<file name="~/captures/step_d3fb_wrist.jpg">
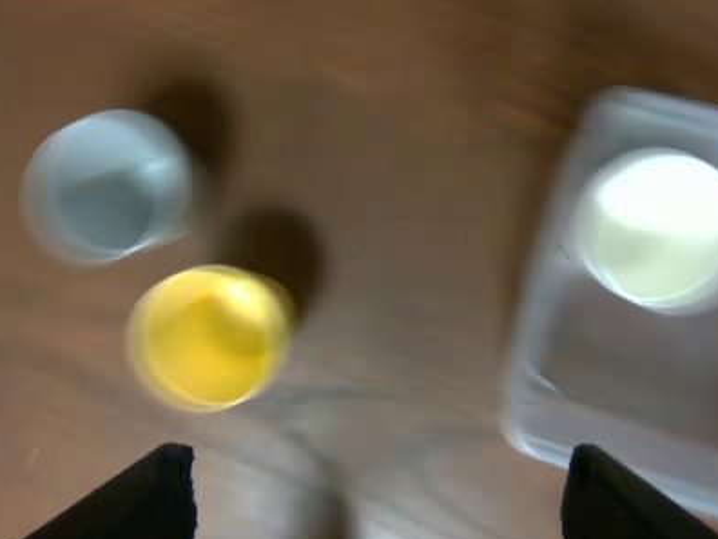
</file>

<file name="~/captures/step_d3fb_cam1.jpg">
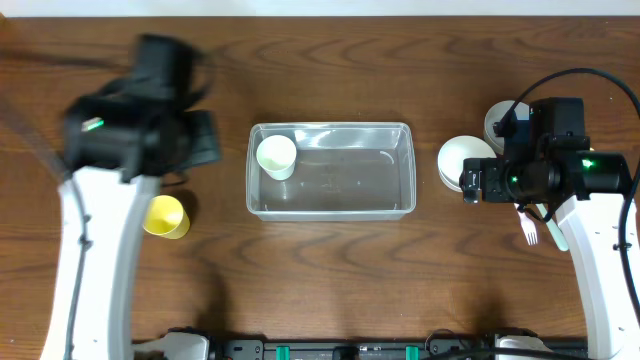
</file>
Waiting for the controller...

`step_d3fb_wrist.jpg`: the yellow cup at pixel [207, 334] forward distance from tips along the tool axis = 23.7 centimeters
